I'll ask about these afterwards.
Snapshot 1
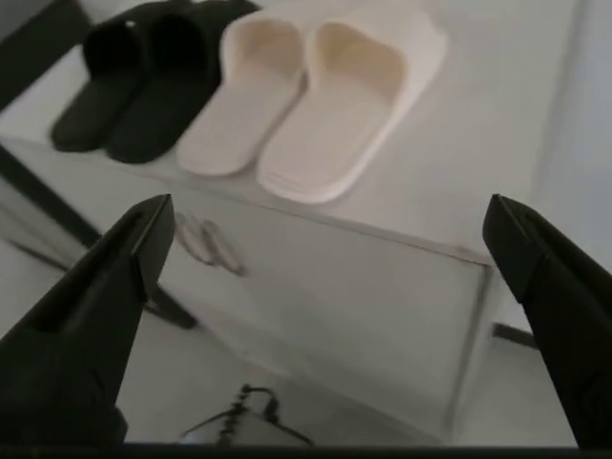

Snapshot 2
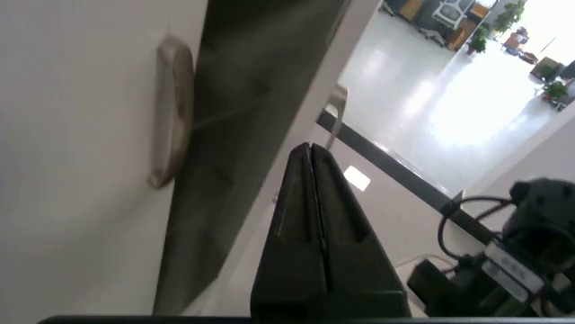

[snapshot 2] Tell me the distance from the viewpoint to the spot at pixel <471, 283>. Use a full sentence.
Measured from the camera, the spot at pixel <471, 283> is 11.2 inches away.
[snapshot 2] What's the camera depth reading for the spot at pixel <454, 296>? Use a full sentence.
The z-distance from the camera to the spot at pixel <454, 296> is 11.3 inches.
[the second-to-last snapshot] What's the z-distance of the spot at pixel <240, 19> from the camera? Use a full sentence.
The spot at pixel <240, 19> appears at a camera distance of 14.4 inches.
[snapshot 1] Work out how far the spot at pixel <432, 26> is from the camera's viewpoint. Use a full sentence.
The distance from the camera to the spot at pixel <432, 26> comes out to 13.2 inches.
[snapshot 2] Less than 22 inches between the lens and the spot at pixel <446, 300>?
Yes.
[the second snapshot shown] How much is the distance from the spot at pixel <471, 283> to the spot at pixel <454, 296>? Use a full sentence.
Measured in 3D, the distance from the spot at pixel <471, 283> to the spot at pixel <454, 296> is 0.8 inches.
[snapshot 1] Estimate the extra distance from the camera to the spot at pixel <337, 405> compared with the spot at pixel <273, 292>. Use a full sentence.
Relative to the spot at pixel <273, 292>, the spot at pixel <337, 405> is further back by 14.9 inches.
